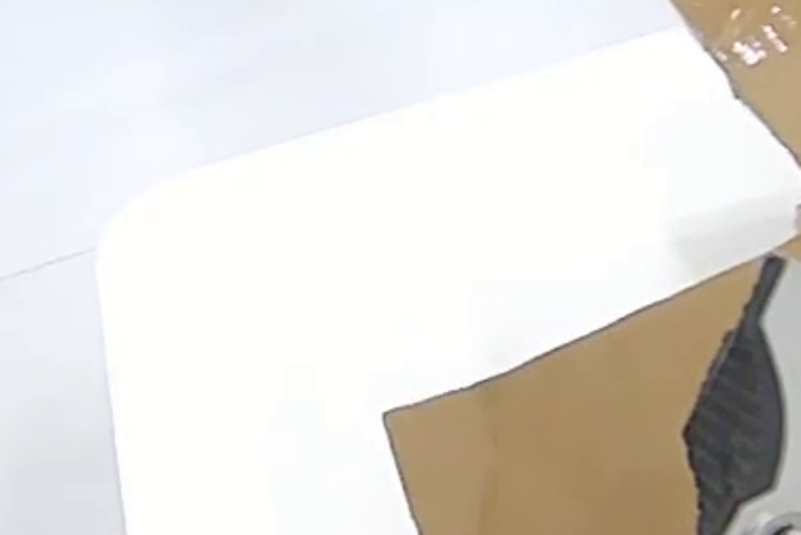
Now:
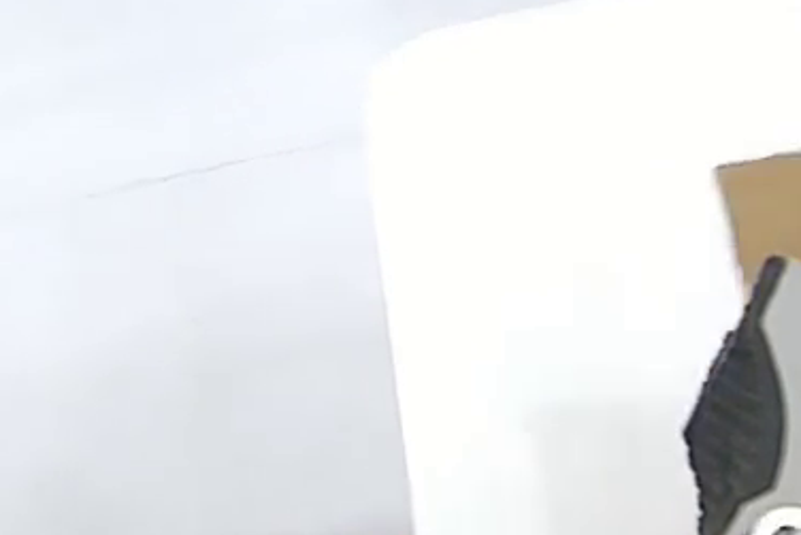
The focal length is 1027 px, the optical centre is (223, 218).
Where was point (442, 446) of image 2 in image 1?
out of view
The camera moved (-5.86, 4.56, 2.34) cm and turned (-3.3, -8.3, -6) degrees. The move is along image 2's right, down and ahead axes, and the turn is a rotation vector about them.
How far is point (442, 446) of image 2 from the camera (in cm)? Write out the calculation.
In image 1: out of view, so can't triangulate
Depth ≈ 35.7 cm
